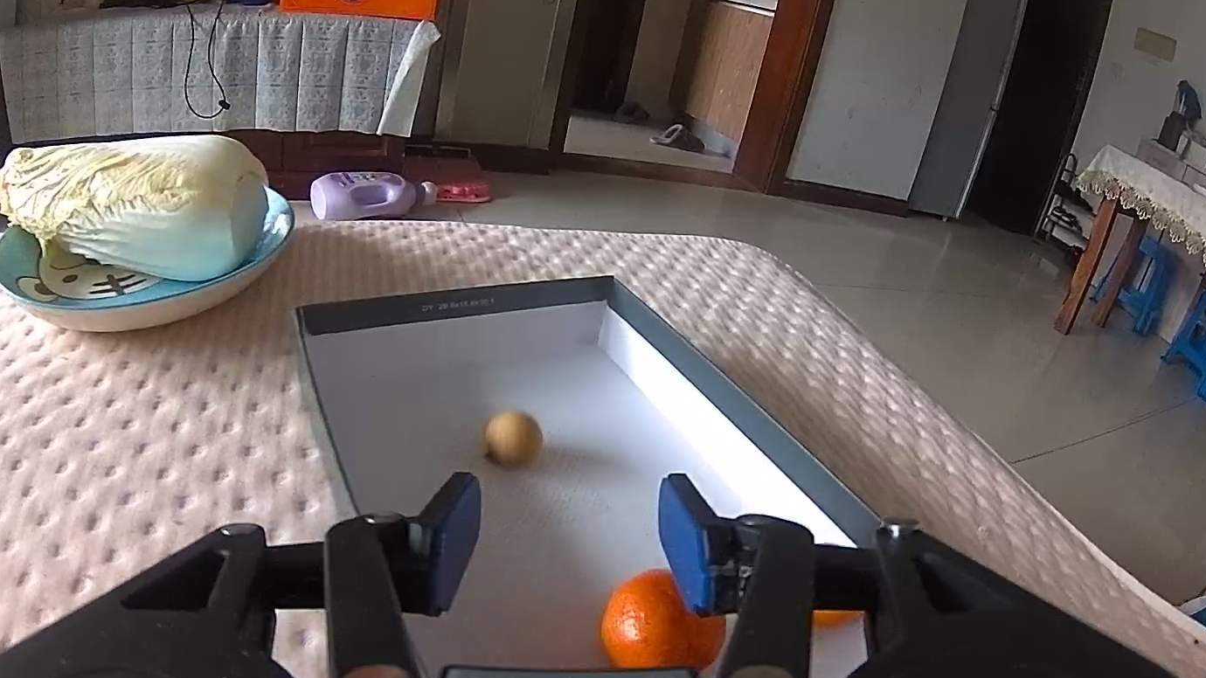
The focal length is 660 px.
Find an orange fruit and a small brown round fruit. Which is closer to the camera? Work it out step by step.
Orange fruit: at (648, 622), depth ≈ 17.8 cm
Small brown round fruit: at (511, 433), depth ≈ 26.9 cm
Compare the depths: 17.8 < 26.9
Answer: orange fruit
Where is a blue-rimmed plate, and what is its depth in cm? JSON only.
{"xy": [162, 303], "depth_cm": 28.4}
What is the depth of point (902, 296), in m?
2.002
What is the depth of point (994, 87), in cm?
266.0
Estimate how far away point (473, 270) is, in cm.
42.9
